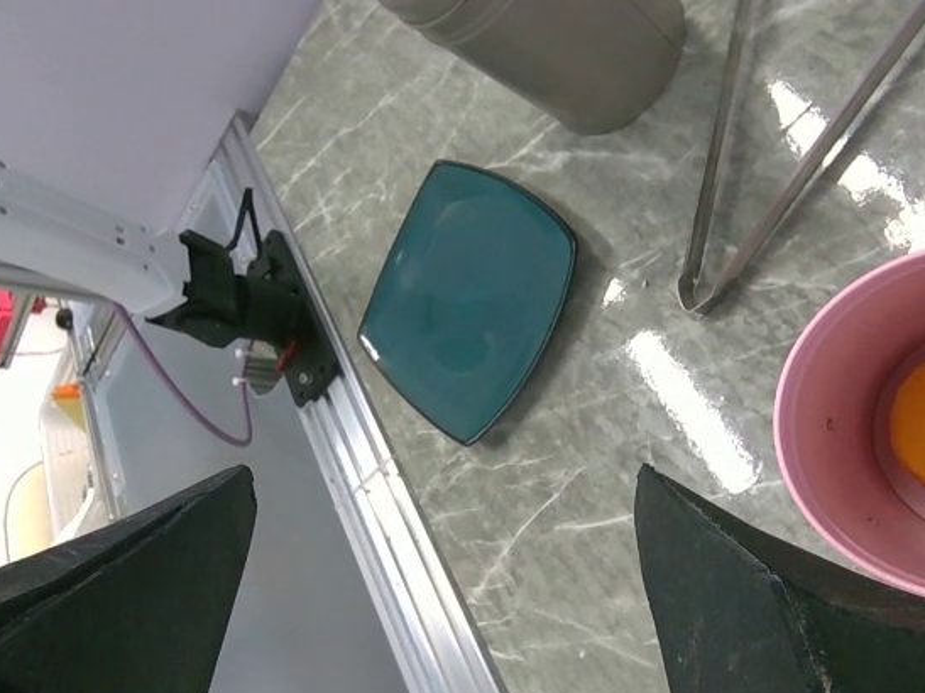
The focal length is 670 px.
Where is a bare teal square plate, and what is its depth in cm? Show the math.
Position in the image: (472, 286)
Edges: (412, 406), (521, 189)
Apparent size = √((521 - 412)² + (406 - 189)²) = 243 px
Physical size ≈ 18.5 cm
Distance = focal length × physical size / apparent size = 670 × 18.5 / 243 = 51.0 cm
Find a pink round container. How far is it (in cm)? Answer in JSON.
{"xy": [922, 308], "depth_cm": 24.3}
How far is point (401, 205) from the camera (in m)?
0.592
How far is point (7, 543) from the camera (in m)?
1.395
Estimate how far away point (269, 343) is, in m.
0.678
